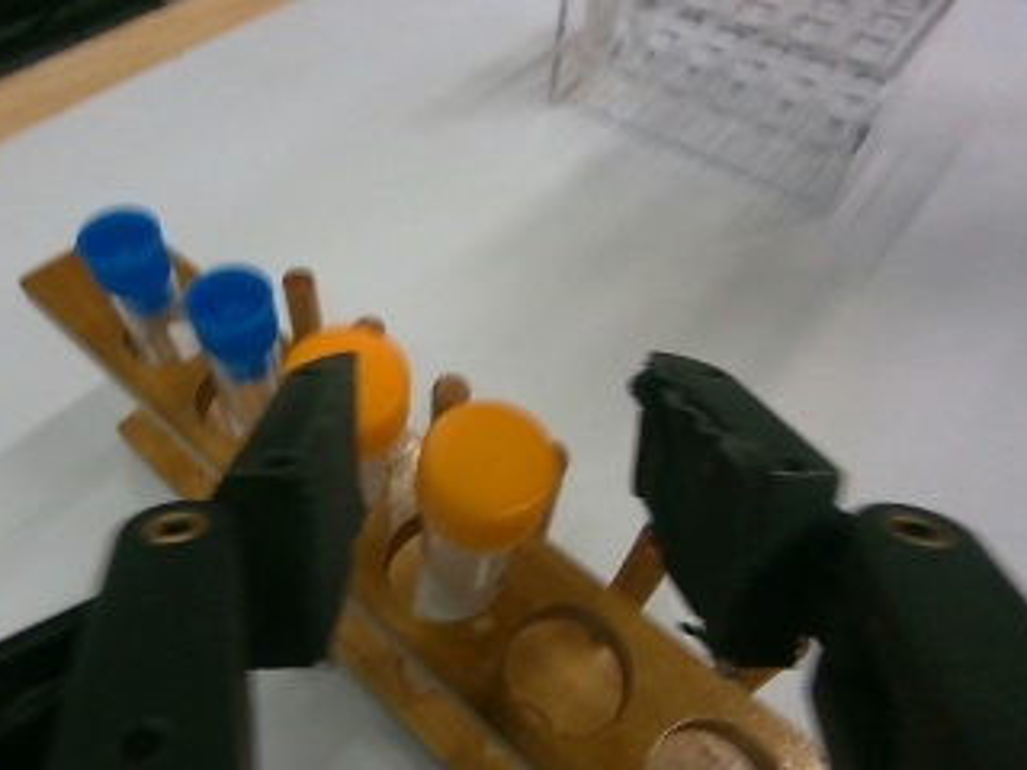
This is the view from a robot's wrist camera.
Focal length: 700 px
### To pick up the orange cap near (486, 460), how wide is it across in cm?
2.0 centimeters.

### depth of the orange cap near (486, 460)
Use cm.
10.3 centimeters.

